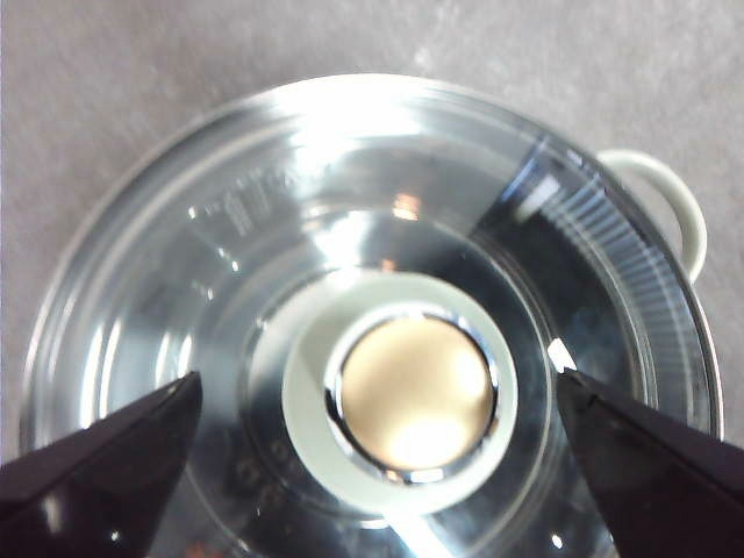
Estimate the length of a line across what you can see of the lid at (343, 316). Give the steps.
Real size ≈ 24.2 cm
Edges: (41, 316), (701, 316)
Size in the image = 701 - 41 = 660 px
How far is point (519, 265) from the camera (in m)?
0.264
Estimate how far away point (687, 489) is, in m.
0.086
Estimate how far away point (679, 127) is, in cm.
37.7
